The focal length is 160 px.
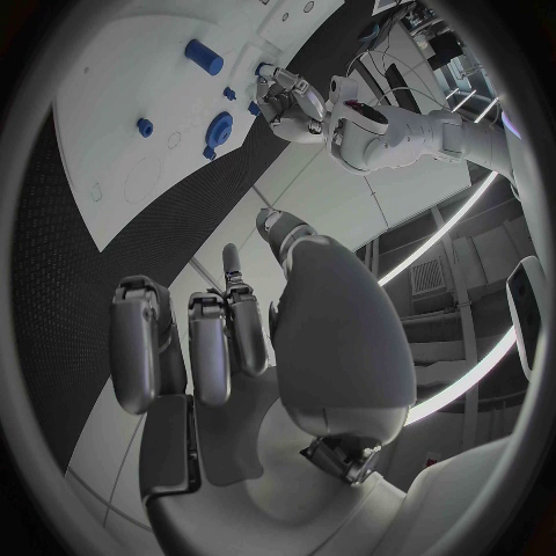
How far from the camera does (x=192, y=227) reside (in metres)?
0.553

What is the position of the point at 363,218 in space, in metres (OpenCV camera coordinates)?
(0.879, -0.476, 1.357)

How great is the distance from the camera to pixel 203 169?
0.317 meters

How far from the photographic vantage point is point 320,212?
57.39 inches

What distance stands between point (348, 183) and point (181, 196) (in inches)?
56.72

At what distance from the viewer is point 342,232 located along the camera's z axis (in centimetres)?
147.5

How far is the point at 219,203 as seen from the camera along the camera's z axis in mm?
673

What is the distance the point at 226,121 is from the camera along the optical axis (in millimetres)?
220

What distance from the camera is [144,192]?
0.176 metres

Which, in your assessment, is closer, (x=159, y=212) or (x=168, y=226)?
(x=159, y=212)

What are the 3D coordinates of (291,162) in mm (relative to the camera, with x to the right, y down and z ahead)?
(164, -891, 1341)

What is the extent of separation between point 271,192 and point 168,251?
1.255 meters

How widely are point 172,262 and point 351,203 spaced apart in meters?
1.495

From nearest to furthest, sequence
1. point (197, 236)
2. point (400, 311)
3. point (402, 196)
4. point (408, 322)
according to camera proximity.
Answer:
point (197, 236) < point (402, 196) < point (408, 322) < point (400, 311)

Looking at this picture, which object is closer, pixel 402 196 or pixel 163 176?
pixel 163 176

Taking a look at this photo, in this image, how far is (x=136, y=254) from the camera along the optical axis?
0.839 feet

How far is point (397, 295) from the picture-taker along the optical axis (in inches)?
82.92

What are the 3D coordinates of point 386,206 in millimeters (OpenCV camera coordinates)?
(1095, -561, 1235)

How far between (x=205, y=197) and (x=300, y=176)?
118.5cm

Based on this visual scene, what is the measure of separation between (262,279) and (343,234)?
897 mm

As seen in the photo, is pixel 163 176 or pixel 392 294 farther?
pixel 392 294

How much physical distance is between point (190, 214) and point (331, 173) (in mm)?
1329

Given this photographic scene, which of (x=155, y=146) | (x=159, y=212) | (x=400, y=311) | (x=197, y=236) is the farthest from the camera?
(x=400, y=311)
